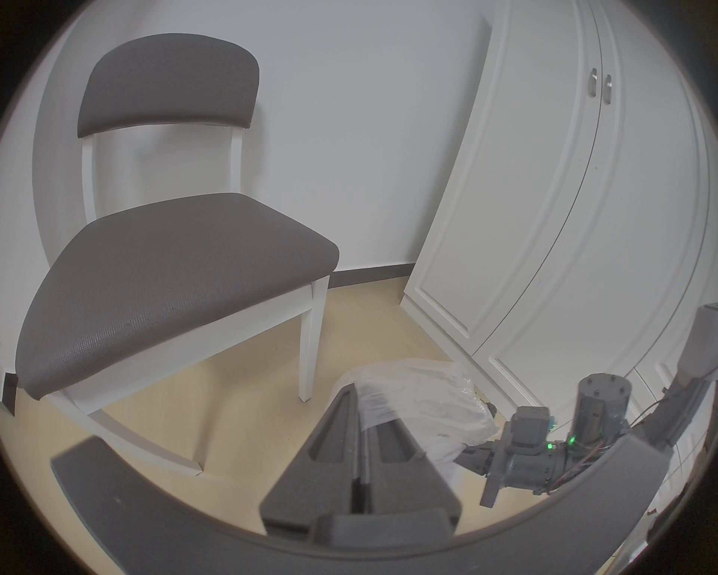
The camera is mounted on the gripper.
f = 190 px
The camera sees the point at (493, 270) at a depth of 20.5 in.
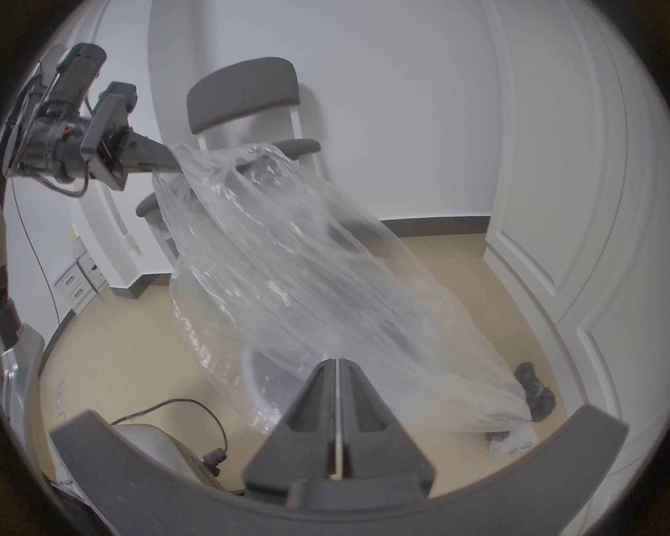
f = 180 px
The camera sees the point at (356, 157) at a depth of 25.0 in.
